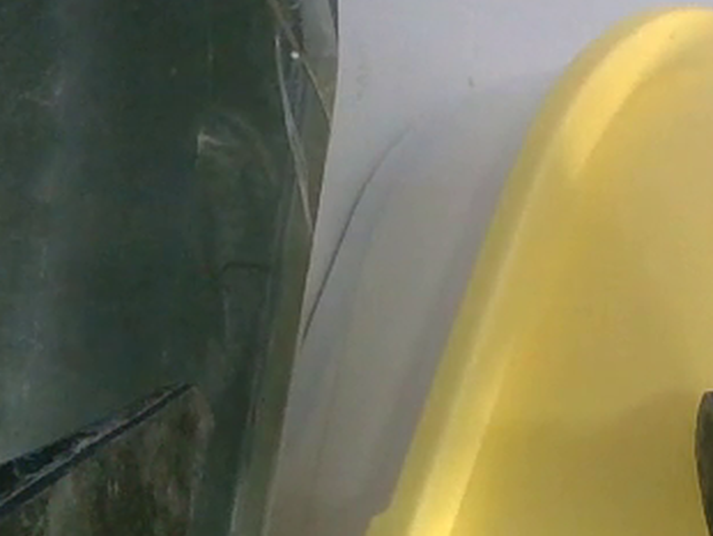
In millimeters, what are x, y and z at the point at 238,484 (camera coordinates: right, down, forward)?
(-20, 38, 162)

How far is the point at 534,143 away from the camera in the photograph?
0.180 m

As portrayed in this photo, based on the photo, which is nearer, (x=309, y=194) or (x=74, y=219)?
(x=309, y=194)

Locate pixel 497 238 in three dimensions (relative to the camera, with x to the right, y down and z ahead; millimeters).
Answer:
(28, -6, 175)

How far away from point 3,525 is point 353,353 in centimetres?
14.8

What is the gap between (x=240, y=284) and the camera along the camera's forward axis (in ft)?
0.529

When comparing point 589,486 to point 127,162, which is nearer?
point 589,486

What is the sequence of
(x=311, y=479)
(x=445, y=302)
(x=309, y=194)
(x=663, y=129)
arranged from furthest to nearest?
(x=311, y=479), (x=445, y=302), (x=663, y=129), (x=309, y=194)

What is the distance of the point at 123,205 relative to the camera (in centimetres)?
18.3

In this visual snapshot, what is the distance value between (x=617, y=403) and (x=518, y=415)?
20 millimetres

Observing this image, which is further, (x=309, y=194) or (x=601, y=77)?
(x=601, y=77)

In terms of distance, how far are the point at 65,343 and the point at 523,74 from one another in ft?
0.535

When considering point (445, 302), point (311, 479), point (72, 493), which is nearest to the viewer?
point (72, 493)

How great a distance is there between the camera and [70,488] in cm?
10.0

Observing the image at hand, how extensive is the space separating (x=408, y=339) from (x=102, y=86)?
8.4 centimetres

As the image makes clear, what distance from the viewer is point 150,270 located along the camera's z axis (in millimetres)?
178

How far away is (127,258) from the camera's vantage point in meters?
0.183

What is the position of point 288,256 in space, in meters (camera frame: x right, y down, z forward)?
(-0.011, -0.002, 0.157)

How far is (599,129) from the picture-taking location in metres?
0.185

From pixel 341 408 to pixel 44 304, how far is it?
0.073 meters

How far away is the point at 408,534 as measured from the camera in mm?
168

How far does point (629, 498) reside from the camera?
0.510ft

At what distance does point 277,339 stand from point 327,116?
0.129 feet
